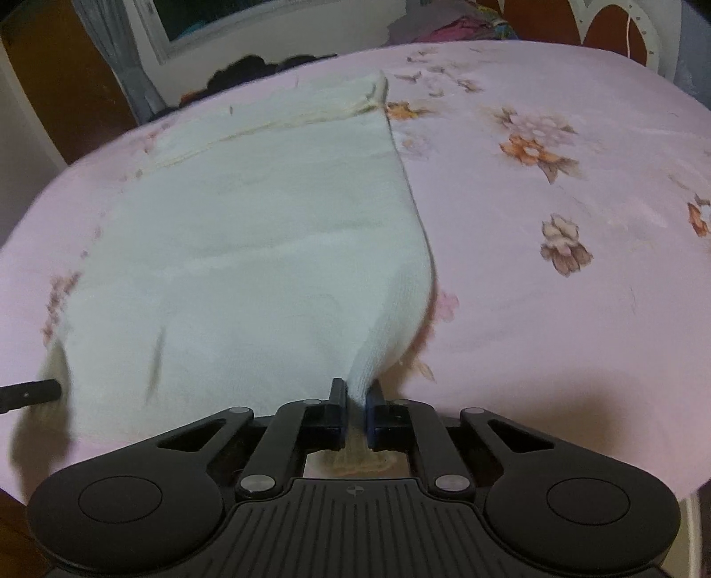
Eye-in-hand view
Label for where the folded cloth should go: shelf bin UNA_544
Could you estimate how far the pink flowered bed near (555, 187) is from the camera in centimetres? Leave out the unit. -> 24.1
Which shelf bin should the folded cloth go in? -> Shelf bin UNA_544
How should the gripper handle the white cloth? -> Pinch its edge and lift gently
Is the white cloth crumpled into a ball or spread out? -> The white cloth is spread out mostly flat.
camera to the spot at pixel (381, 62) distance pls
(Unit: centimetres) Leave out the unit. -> 51.7
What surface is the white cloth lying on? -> A pink bed with a floral pattern
